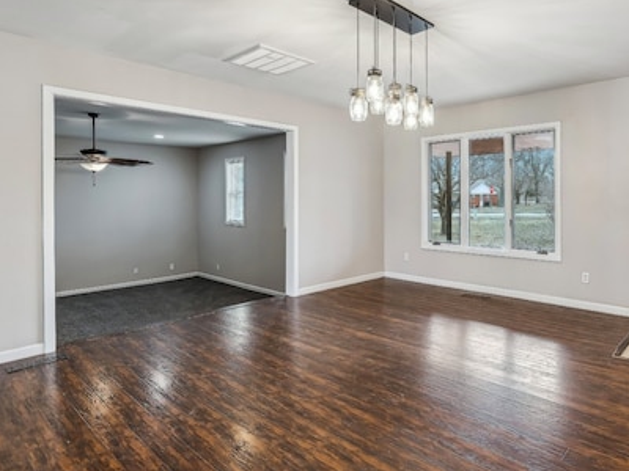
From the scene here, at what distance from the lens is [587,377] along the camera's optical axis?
2951 millimetres

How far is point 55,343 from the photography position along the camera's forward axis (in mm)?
4352

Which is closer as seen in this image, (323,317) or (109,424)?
(109,424)

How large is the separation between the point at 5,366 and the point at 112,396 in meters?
1.26

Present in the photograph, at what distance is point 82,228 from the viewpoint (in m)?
7.89

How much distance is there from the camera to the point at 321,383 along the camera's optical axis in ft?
10.5

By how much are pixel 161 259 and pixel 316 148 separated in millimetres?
4163

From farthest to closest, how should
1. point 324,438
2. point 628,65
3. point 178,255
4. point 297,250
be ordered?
point 178,255
point 297,250
point 628,65
point 324,438

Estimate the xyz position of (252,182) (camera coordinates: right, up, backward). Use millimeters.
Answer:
(-977, 909, -7621)

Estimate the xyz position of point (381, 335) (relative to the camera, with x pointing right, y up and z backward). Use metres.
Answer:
(0.66, -0.94, -4.22)

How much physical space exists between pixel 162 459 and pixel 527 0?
341cm

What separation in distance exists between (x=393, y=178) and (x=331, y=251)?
5.16 ft

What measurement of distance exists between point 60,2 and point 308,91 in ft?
8.94

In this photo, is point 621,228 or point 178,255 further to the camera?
point 178,255

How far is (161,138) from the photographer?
25.4 ft

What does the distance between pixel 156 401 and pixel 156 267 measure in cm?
584

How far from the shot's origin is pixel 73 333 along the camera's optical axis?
5.18 metres

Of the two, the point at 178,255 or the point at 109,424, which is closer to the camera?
the point at 109,424

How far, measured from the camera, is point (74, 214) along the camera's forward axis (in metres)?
7.82

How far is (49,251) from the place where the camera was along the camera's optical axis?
421cm

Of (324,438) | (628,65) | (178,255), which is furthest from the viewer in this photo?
(178,255)

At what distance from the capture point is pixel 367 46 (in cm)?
366

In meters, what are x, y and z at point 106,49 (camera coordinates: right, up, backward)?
(-1.78, 1.66, -4.14)
